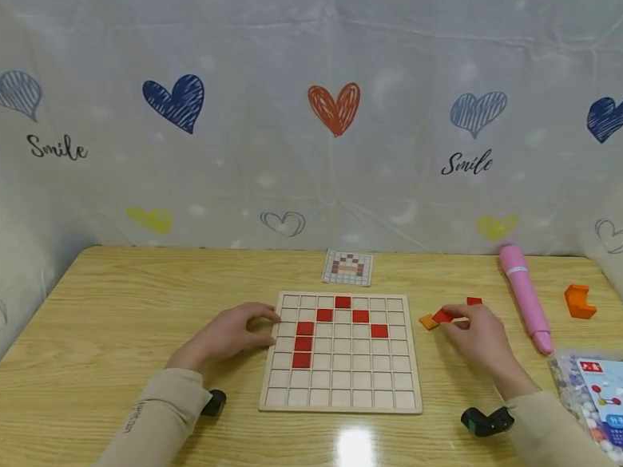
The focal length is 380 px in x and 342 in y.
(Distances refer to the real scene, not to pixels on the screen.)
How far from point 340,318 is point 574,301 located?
1.333 ft

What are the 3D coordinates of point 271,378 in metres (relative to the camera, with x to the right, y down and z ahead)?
(-0.056, 0.229, 0.534)

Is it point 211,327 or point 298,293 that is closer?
point 211,327

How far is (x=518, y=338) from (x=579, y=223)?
0.905 feet

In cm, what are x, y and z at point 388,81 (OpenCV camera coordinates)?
(10.2, -22.0, 49.9)

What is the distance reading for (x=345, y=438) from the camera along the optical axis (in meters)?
0.466

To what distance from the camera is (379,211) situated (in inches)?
25.80

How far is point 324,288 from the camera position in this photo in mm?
663

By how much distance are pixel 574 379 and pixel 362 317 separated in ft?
1.037

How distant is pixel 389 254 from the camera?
73.3cm

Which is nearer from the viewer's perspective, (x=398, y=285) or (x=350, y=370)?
(x=350, y=370)

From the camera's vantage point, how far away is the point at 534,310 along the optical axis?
581 mm

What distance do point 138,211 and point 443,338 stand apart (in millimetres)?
567

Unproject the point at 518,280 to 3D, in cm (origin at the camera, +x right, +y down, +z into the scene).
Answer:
(36.3, 9.2, 62.6)

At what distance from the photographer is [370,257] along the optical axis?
2.373 feet

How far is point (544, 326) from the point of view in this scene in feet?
1.823

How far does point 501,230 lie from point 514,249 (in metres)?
0.047

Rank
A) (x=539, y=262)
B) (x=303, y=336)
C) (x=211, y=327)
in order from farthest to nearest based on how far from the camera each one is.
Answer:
1. (x=539, y=262)
2. (x=303, y=336)
3. (x=211, y=327)

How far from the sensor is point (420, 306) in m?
0.619

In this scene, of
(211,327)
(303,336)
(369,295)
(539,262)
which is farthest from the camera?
(539,262)

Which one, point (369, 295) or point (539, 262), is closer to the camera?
point (369, 295)

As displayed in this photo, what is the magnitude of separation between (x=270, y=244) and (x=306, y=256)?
75 millimetres

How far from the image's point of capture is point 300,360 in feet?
1.818
